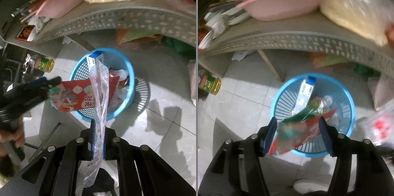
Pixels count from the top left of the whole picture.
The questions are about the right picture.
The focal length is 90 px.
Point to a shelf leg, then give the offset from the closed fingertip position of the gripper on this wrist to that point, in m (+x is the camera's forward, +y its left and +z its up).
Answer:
[270, 66], offset (0.243, 0.112, 0.167)

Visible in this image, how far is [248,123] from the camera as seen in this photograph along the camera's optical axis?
49.7 centimetres

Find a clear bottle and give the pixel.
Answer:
[324,102]

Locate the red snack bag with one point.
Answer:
(297, 134)

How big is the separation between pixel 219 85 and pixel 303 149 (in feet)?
2.807

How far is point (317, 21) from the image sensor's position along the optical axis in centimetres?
14.9

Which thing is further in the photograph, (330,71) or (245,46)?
(330,71)

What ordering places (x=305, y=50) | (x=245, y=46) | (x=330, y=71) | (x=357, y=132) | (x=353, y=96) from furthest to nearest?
(x=330, y=71)
(x=353, y=96)
(x=357, y=132)
(x=245, y=46)
(x=305, y=50)

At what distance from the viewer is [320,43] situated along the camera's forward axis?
0.536ft

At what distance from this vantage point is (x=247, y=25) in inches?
8.00

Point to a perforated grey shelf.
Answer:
(313,41)

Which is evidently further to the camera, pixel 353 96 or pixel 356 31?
pixel 353 96

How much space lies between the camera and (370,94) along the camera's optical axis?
41.8 cm

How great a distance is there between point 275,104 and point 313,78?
0.139 m

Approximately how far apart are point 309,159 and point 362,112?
0.372 meters

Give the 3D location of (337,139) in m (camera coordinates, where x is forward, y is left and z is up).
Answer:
(0.067, -0.035, -0.035)

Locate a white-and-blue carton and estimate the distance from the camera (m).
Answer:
(305, 93), 0.261 m

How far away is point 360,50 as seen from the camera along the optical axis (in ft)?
0.439

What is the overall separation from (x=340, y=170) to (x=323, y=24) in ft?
0.750

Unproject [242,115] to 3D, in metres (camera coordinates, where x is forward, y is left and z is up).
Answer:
(0.519, 0.348, -0.110)

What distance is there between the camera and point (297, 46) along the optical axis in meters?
0.192

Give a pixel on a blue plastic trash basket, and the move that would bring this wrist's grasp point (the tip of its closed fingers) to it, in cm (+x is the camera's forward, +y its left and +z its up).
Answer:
[347, 99], offset (11.5, -15.1, 2.6)

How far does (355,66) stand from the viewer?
440 millimetres
